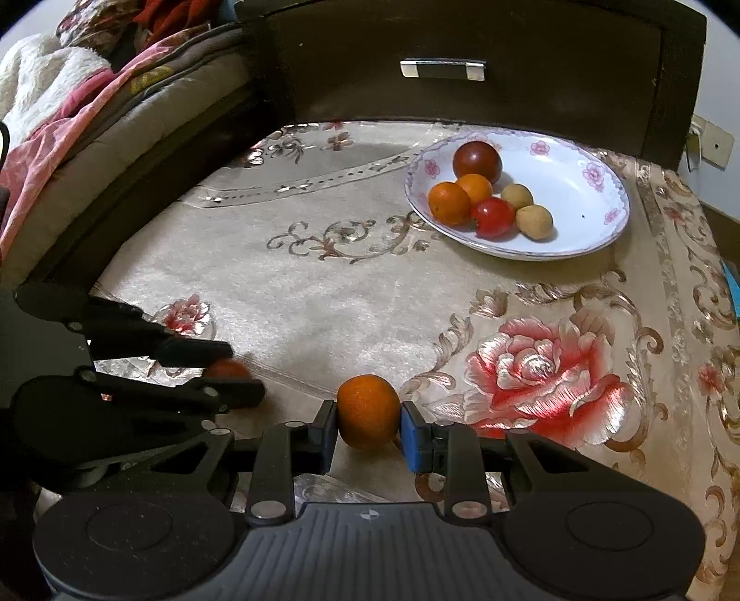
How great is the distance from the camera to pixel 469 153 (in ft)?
0.777

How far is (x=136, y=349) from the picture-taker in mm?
157

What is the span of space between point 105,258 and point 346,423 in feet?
1.108

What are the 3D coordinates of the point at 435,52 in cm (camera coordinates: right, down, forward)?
(6.5, -28.1, 26.4)

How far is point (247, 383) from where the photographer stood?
18.1 cm

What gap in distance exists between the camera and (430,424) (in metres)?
0.103

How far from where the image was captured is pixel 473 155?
0.235m

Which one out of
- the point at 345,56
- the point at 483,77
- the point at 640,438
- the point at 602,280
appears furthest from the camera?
the point at 345,56

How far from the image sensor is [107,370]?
228 millimetres

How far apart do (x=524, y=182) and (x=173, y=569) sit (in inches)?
12.35

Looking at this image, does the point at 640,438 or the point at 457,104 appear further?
the point at 457,104

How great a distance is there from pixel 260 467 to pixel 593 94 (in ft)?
1.255

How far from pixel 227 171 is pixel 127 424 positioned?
0.365 metres

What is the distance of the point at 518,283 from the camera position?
208mm

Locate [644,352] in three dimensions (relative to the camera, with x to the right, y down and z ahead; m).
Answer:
(0.164, 0.016, 0.158)

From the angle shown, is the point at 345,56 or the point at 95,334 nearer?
the point at 95,334

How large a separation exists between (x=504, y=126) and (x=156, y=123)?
39.1 centimetres

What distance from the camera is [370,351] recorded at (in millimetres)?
202

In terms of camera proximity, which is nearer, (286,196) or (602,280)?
(602,280)

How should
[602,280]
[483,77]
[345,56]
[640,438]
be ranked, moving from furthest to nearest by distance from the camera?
[345,56] → [483,77] → [602,280] → [640,438]

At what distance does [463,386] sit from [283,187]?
0.896ft

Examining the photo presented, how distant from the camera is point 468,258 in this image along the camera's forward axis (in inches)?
9.04

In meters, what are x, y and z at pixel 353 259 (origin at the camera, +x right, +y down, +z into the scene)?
(-0.014, -0.049, 0.250)
